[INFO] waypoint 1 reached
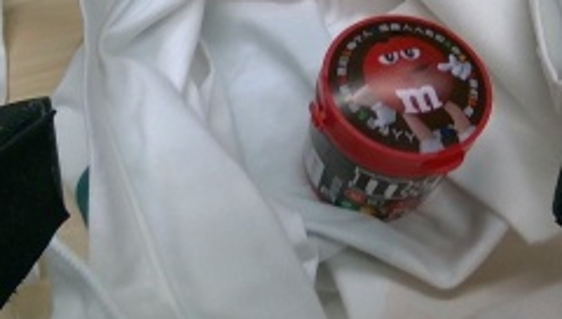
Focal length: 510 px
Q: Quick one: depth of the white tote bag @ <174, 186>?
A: 19.5 cm.
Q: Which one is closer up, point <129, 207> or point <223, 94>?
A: Point <129, 207>.
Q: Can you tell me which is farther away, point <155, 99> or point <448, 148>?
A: Point <155, 99>.
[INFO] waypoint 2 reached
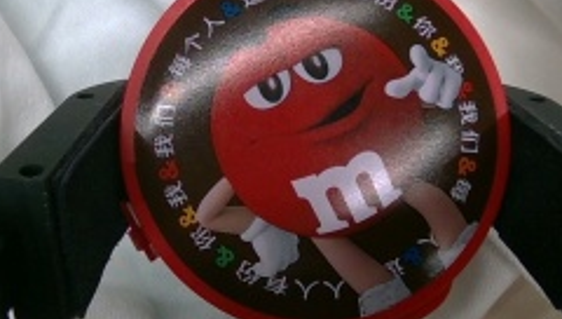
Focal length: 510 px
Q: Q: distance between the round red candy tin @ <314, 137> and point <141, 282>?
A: 8.0 cm.
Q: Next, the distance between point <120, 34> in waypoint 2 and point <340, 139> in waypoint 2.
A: 10.9 cm.
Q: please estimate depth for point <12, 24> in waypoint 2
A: 16.1 cm.
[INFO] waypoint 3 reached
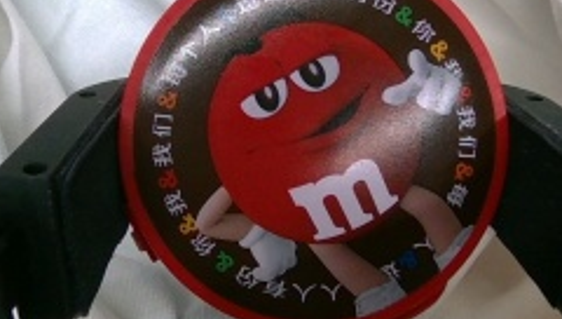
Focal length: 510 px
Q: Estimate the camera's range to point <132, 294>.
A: 12.7 cm.
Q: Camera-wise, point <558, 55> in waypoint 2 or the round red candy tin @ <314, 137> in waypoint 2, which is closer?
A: The round red candy tin @ <314, 137> in waypoint 2.
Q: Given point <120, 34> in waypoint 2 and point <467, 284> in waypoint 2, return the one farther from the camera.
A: Point <120, 34> in waypoint 2.
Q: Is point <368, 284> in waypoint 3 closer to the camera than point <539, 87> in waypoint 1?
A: Yes.
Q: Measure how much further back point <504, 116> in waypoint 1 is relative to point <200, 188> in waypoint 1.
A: 6.7 cm.
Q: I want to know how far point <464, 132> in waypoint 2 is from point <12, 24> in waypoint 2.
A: 14.7 cm.
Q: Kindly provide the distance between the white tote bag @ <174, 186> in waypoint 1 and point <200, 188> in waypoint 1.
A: 1.0 cm.
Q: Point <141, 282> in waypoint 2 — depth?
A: 13.7 cm.
